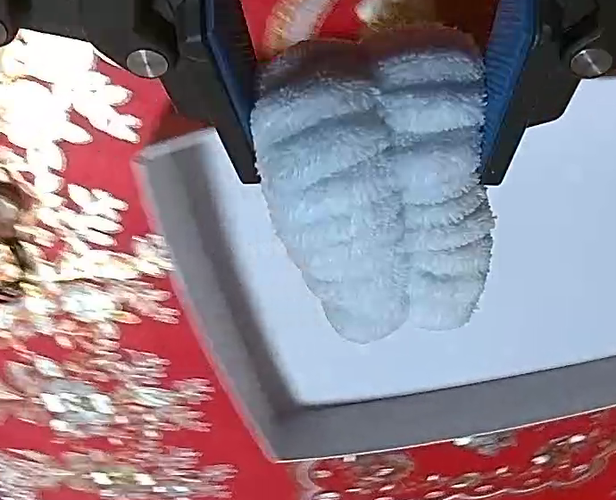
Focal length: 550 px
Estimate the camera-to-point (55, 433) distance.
34.3 cm
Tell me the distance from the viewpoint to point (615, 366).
30.4 cm
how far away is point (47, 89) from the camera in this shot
19.2 cm
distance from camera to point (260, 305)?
26.9 cm
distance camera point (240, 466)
37.6 cm
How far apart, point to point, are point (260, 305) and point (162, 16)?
20.0 cm
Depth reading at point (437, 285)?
12.5 cm
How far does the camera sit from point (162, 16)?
7.9 cm
